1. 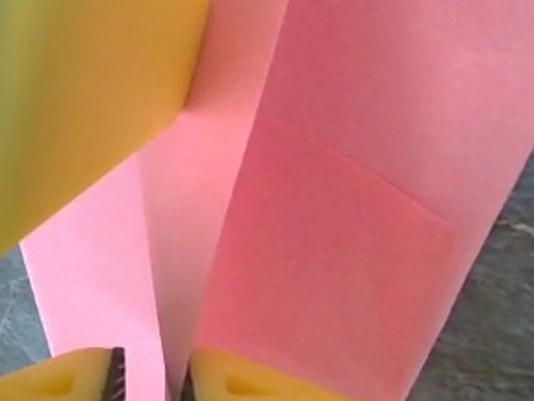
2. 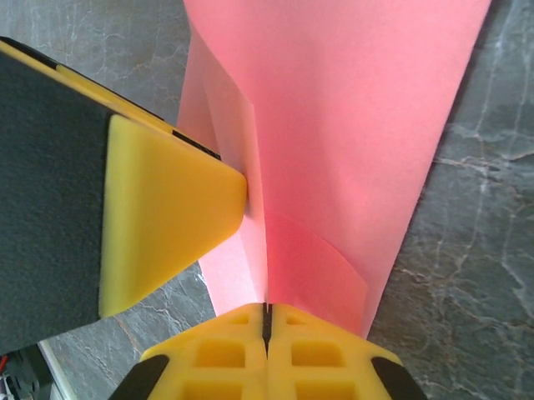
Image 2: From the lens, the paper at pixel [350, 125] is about 8.6 cm away.
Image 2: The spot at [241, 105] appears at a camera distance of 10.8 cm.
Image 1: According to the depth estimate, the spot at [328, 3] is 9.4 cm from the camera.
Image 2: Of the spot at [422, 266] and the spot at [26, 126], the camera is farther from the spot at [422, 266].
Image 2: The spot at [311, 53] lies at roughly 9.0 cm from the camera.
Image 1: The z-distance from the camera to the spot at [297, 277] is 10.4 cm.
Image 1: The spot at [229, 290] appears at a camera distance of 10.7 cm.
